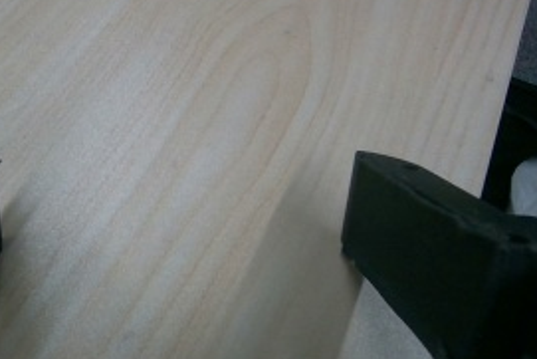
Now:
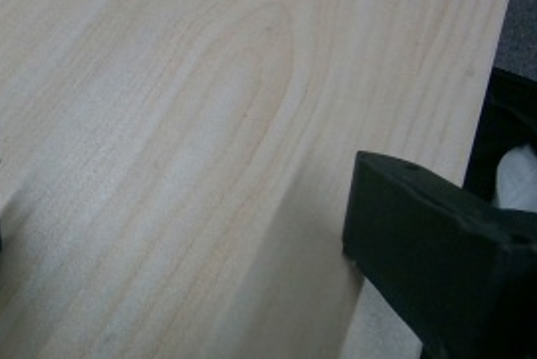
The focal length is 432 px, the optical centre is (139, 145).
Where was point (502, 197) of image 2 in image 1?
[516, 205]
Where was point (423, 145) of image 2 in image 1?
[441, 150]
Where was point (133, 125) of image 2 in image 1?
[152, 125]
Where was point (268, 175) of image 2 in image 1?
[286, 177]
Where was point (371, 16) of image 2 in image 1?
[389, 21]
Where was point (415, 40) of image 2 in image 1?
[433, 45]
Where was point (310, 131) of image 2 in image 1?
[328, 134]
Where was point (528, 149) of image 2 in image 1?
out of view
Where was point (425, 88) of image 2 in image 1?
[443, 93]
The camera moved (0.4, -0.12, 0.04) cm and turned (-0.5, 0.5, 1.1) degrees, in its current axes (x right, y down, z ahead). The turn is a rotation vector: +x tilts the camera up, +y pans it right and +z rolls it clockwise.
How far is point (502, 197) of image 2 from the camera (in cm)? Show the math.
Same point in image 1: (516, 205)
Lens distortion: small
Without the rotation = (516, 205) rotated by (0.5, -0.5, -1.1) degrees = (510, 194)
Shift in x = 510 - 502 = 8 px, too small to triangulate
Depth by eye ≈ 18.9 cm
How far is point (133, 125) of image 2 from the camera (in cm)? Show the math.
Same point in image 1: (152, 125)
Lens distortion: small
Without the rotation = (152, 125) rotated by (0.5, -0.5, -1.1) degrees = (148, 121)
Shift in x = 148 - 133 = 15 px
Pixels from centre = 148 - 139 = 9 px
Depth = (focal length × move right - pixels from centre × move ahead) / shift = (432 × 0.4 - 9 × 0.04) / 15 = (172.8 - 0.36) / 15 = 172.44 / 15 = 11.5 cm
